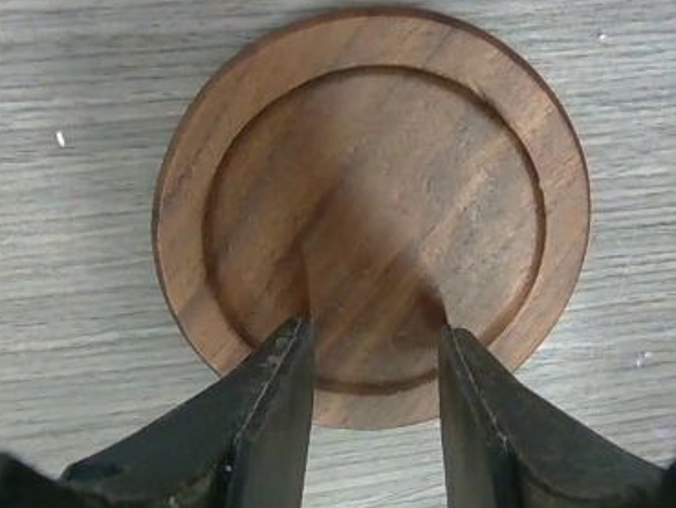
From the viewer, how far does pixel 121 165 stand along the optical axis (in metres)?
0.143

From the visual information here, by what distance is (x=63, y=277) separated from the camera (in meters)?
0.150

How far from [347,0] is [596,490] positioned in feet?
0.333

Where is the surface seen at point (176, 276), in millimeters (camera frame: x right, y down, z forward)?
(-31, 4, 142)

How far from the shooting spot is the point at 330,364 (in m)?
0.154

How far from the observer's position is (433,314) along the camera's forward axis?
15.2 centimetres

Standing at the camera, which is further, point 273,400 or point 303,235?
point 303,235

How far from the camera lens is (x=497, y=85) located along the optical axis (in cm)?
13.5

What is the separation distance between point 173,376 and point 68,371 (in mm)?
22

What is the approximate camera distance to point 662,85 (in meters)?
0.146

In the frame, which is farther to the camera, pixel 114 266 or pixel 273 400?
pixel 114 266

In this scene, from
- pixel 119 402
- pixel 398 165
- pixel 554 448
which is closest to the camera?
pixel 554 448

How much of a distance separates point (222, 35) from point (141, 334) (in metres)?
0.064

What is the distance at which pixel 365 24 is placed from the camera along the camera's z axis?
130mm

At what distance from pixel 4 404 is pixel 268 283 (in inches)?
2.55

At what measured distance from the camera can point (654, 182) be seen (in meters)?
0.153

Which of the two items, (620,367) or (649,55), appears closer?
(649,55)

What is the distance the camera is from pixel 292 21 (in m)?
0.136

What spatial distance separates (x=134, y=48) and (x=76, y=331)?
0.196 feet

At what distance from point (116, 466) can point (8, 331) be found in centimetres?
9.1

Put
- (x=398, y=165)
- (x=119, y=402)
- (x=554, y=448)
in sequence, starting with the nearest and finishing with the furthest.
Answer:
1. (x=554, y=448)
2. (x=398, y=165)
3. (x=119, y=402)

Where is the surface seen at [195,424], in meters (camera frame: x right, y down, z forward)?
(-0.018, 0.021, 0.090)

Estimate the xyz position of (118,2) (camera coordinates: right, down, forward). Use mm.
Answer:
(-40, -46, 133)
